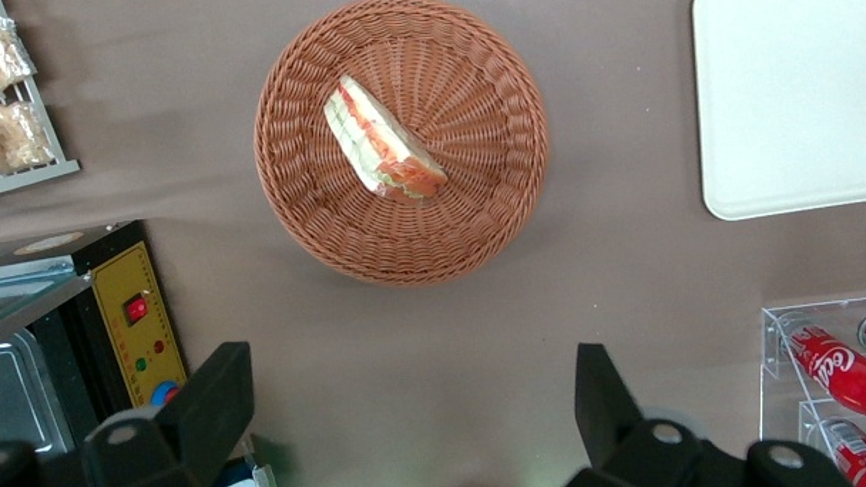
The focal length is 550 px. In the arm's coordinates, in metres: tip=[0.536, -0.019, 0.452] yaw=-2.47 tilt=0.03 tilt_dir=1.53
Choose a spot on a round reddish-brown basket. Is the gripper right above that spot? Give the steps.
Round reddish-brown basket: pixel (450, 79)
Spot straight below the gripper: (452, 148)
Offset right in the image ~ -0.001 m
Offset up in the image ~ 0.074 m
Image right, in the arm's axes = (cos(yaw), sin(yaw)) = (cos(-2.47), sin(-2.47)) = (-0.783, -0.622)
Image up, in the arm's axes = (-sin(yaw), cos(yaw)) = (0.622, -0.783)
Move = offset right * image right + offset up * image up = -0.001 * (-0.783, -0.622) + 0.074 * (0.622, -0.783) = (0.047, -0.057) m
Goal = tip + move = (0.536, -0.019) + (0.047, -0.057) = (0.583, -0.076) m
Distance to move = sqrt(0.047**2 + (-0.057)**2) = 0.074 m
Lined up (within 0.02 m)? 0.074 >= 0.02, so no
